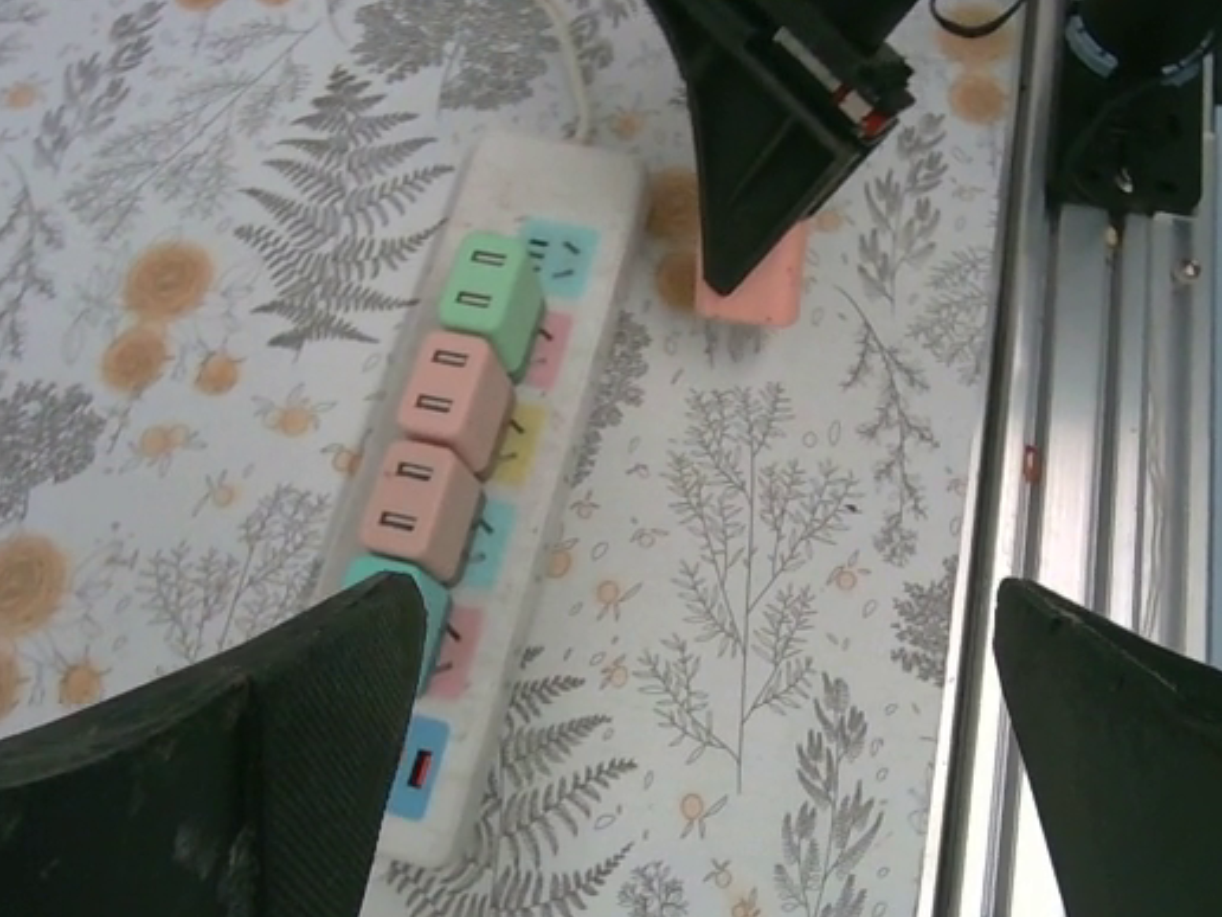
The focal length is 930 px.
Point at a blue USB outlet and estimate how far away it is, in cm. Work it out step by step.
Position in the image: (429, 735)
Endpoints: (402, 815), (434, 719)
Apparent size = sqrt((434 - 402)^2 + (815 - 719)^2) = 101 px
Actual size ≈ 3.4 cm
Distance = focal length * actual size / apparent size = 930 * 3.4 / 101 = 31.3 cm
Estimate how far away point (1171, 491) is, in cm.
39.1
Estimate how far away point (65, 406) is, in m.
0.405
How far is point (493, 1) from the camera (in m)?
0.479
